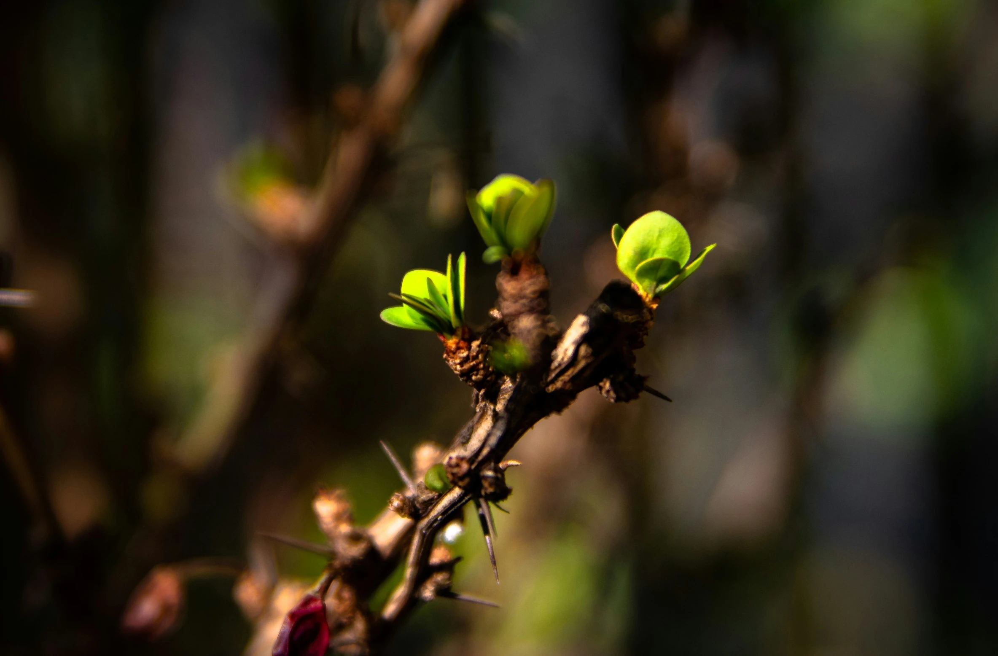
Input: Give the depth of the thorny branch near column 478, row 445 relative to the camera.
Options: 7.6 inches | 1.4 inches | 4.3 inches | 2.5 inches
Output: 2.5 inches
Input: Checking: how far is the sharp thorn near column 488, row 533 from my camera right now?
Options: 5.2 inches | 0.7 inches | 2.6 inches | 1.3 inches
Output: 2.6 inches
